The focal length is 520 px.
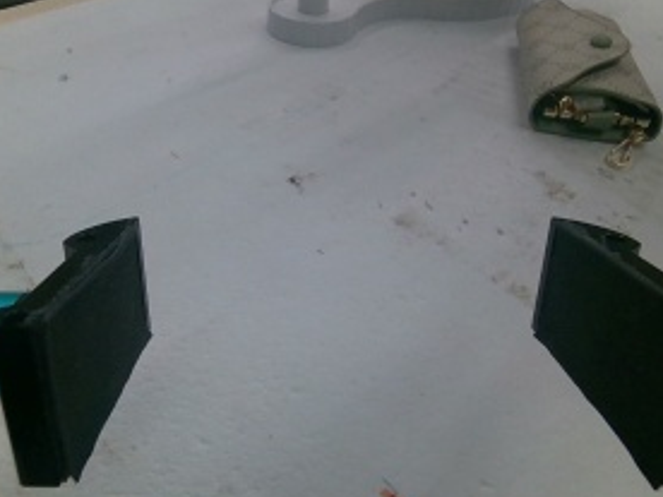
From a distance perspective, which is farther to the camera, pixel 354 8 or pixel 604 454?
pixel 354 8

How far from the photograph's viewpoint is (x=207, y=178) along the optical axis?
22.8 cm

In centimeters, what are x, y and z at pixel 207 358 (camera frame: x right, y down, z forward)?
(-4.0, 3.5, 16.4)

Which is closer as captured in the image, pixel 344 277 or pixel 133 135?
pixel 344 277

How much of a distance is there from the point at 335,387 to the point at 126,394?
63 millimetres

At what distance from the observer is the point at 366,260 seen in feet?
0.659

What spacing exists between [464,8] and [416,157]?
0.182m

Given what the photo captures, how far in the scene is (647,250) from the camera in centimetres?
21.8

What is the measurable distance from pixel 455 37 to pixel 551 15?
64 mm

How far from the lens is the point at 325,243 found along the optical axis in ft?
0.674

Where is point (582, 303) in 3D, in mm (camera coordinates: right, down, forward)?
(45, 10, 97)

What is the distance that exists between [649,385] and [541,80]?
224 mm

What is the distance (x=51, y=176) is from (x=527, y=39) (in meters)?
0.265

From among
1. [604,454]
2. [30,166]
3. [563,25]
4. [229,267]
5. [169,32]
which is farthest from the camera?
[169,32]

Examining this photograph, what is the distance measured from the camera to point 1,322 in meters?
0.064

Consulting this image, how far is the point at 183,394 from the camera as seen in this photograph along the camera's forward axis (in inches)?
6.08

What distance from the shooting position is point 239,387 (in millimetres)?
158

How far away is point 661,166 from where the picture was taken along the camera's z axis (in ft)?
0.862

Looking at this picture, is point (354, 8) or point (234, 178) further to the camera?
point (354, 8)

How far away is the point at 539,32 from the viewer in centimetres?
30.0

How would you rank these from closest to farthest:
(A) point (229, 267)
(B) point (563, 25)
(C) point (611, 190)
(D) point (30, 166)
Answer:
(A) point (229, 267) < (D) point (30, 166) < (C) point (611, 190) < (B) point (563, 25)

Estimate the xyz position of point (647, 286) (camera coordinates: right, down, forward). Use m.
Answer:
(0.047, 0.006, 0.081)
